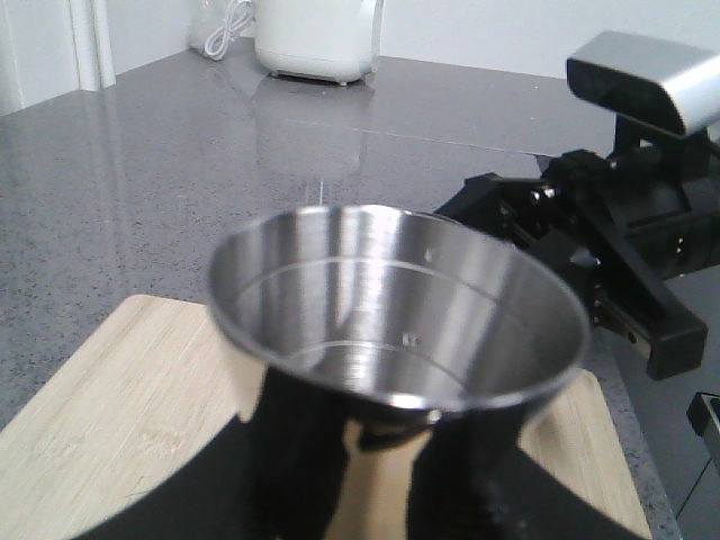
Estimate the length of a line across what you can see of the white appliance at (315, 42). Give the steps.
True size ≈ 20.4 cm
Edge pixels: (255, 42), (378, 42)
Size in the image = 378 - 255 = 123 px
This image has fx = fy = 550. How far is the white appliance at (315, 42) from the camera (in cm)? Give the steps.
Distance from the camera = focal length · true size / size in the image = 550 · 20.4 / 123 = 91.2 cm
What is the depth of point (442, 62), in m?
1.23
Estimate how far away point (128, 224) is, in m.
0.45
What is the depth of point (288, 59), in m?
0.92
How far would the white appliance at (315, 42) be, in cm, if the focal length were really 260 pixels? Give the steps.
Distance from the camera = focal length · true size / size in the image = 260 · 20.4 / 123 = 43.1 cm
